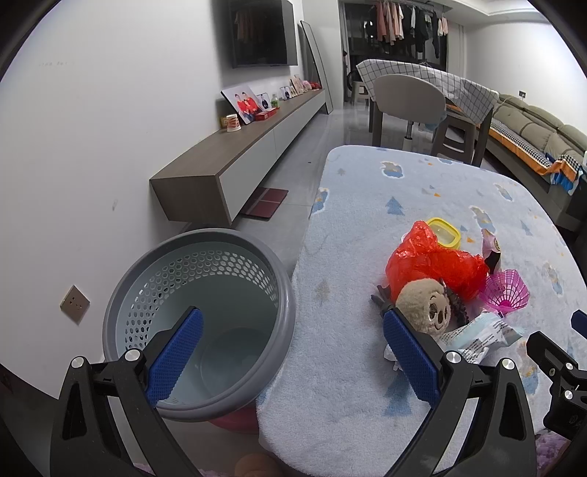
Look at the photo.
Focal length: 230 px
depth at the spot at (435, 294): 6.9 inches
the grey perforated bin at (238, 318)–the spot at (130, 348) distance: 8.9 inches
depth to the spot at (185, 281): 14.0 inches
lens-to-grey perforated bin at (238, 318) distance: 16.7 inches
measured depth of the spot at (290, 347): 8.3 inches
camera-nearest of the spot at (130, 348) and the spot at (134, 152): the spot at (130, 348)
